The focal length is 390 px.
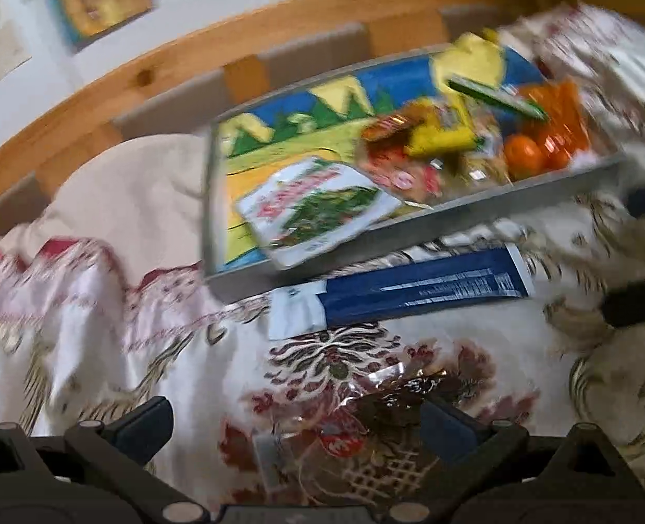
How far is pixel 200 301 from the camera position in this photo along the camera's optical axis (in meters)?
0.295

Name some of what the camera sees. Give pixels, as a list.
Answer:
- clear-wrapped snack (376, 404)

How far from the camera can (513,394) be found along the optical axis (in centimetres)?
17.0

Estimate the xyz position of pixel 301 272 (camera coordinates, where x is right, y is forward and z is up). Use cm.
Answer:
(-1.5, 27.2, -0.7)

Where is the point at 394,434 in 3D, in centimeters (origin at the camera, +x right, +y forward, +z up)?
(3.6, 17.3, -8.3)

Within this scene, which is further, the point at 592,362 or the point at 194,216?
the point at 194,216

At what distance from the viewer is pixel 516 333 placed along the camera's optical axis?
0.638ft

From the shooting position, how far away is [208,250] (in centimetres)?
29.2

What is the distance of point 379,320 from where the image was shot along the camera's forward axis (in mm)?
231

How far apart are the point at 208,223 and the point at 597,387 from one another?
30.1 cm

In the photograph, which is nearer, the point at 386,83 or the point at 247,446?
the point at 247,446

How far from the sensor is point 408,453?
6.48 inches

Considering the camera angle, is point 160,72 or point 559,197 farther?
point 160,72

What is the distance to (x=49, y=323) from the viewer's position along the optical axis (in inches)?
9.27

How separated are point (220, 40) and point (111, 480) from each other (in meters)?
0.435

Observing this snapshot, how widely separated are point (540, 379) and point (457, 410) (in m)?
0.087

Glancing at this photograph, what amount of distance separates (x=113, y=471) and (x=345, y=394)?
14.5 cm

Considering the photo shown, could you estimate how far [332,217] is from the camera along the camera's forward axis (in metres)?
0.263
